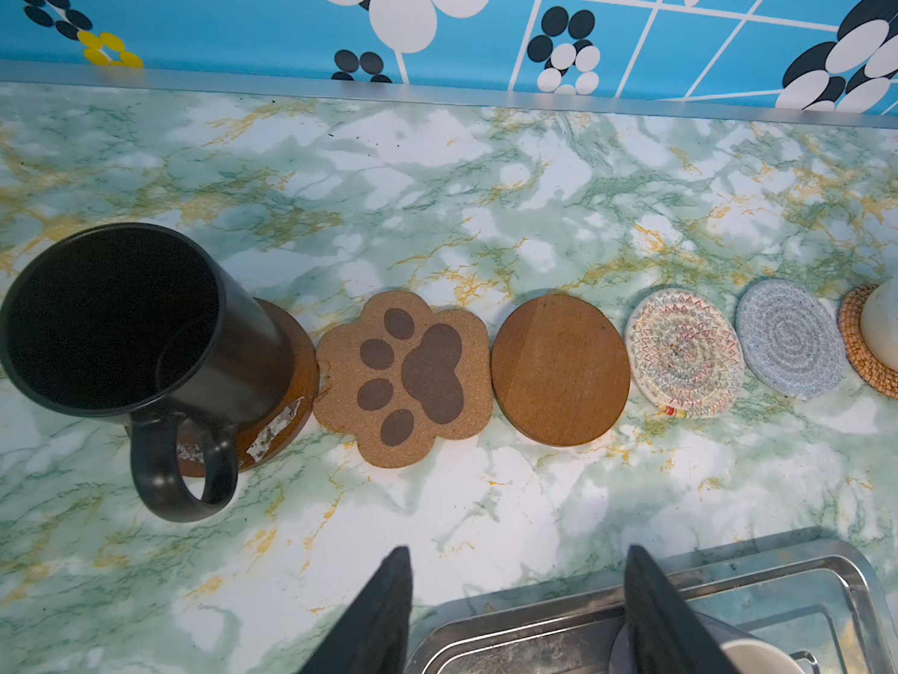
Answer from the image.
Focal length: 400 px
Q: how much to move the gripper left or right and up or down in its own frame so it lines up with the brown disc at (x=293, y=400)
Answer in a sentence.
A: Go 14.3 cm left and 6.5 cm down.
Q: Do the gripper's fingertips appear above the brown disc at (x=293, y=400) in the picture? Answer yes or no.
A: No.
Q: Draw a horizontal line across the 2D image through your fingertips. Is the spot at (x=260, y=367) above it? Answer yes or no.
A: Yes.
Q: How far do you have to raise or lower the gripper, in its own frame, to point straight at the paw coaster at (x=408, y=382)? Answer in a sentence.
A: Go 6.8 cm down.
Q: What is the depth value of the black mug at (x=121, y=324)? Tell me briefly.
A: 21.2 cm from the camera.
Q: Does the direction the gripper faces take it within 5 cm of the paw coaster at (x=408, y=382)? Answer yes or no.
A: no
